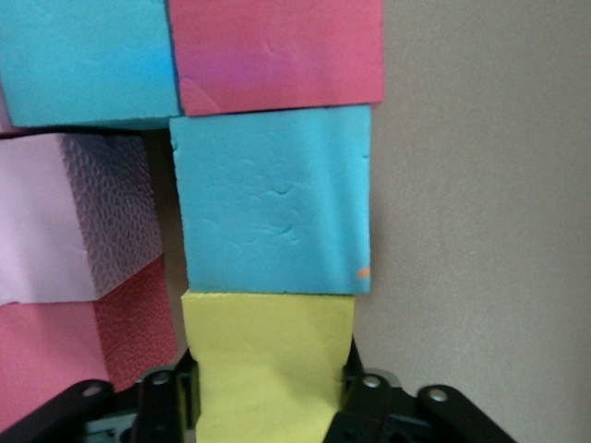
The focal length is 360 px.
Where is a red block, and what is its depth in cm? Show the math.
Location: (277, 51)
Edge pixels: (175, 58), (383, 58)
Size in pixels = 383 - 175 = 208 px
Physical size ~ 6.0 cm
Depth = focal length * physical size / size in pixels = 360 * 6.0 / 208 = 10.4 cm
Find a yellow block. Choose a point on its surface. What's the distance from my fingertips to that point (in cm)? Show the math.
Where the fingertips would meet: pixel (275, 360), depth ~ 16.4 cm
Yellow block: pixel (268, 359), depth ~ 12.4 cm
Ahead = object depth - fingertip depth = 12.4 - 16.4 = -4.0 cm
Right of the fingertips ~ 0.0 cm
Down from the fingertips ~ -1.6 cm
Distance = sqrt(ahead**2 + right**2 + down**2) = sqrt((-4.0)**2 + 0.0**2 + (-1.6)**2) = 4.3 cm
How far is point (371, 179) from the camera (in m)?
0.16
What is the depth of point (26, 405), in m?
0.14
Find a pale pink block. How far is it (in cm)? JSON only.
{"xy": [68, 216], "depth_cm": 12.0}
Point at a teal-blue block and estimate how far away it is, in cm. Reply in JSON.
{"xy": [271, 197], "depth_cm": 11.2}
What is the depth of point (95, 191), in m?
0.13
